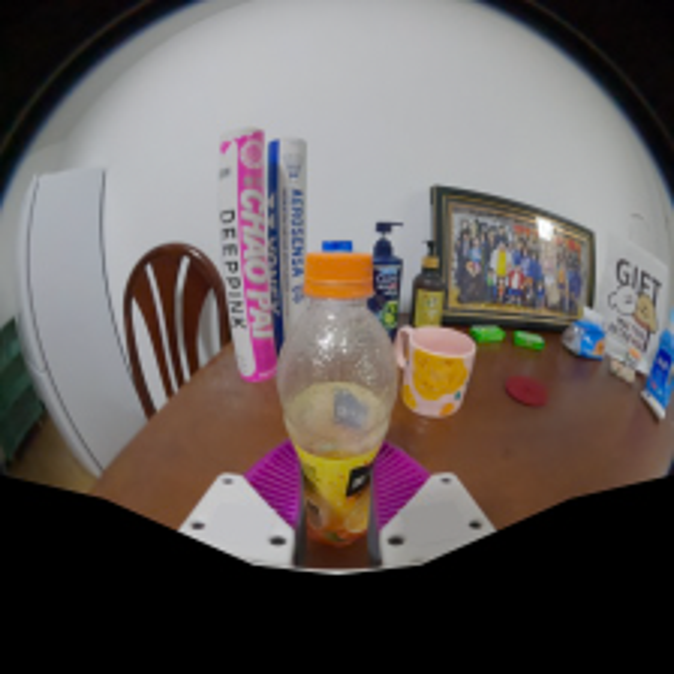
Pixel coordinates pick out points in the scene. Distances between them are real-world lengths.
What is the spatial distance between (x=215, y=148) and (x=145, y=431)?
2.530ft

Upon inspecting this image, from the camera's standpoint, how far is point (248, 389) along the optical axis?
390 mm

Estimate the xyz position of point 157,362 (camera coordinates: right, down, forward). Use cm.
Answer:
(-57.4, 8.6, 68.8)

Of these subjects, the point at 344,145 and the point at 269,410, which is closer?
the point at 269,410

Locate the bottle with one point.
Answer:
[338,407]

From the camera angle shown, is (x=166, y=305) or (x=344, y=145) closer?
(x=344, y=145)

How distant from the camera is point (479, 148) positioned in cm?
51.6

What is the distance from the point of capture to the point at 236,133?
25.9 centimetres

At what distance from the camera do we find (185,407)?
1.110 ft

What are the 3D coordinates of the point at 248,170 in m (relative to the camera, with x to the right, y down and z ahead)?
(-0.122, -0.223, 0.287)

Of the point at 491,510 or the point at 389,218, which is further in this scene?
the point at 389,218

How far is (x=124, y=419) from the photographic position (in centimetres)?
91.4

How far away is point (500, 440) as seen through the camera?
0.272 m

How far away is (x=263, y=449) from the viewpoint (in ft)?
0.911

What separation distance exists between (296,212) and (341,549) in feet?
1.469

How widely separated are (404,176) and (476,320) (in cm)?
42.5

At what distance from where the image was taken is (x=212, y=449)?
269mm

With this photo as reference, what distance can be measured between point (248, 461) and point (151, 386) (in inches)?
35.35
